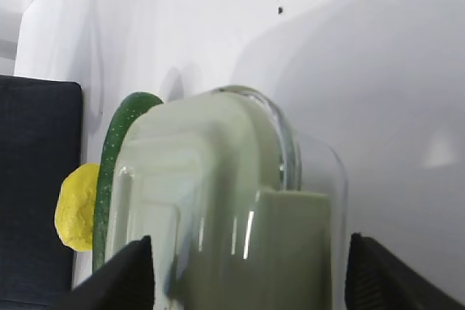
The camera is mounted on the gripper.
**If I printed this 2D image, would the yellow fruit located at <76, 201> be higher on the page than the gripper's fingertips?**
yes

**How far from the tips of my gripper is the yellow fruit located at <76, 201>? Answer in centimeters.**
approx. 21.0 cm

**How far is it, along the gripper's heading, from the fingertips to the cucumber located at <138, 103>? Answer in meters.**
approx. 0.143 m

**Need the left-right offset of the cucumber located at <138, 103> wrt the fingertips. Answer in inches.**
2.5 in left

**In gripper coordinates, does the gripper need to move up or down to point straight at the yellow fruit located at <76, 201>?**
down

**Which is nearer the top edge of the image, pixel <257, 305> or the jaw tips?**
the jaw tips

